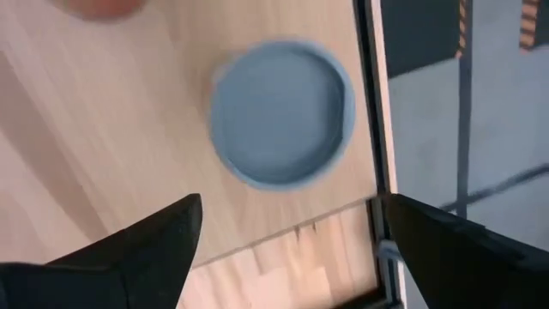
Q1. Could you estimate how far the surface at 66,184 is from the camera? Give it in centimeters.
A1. 22.7 cm

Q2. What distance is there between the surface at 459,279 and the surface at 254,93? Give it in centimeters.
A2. 16.0 cm

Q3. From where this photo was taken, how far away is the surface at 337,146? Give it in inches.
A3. 9.0 in

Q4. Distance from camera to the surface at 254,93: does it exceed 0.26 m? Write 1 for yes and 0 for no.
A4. 0

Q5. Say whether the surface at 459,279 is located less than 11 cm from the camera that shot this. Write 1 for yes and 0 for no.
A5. 1

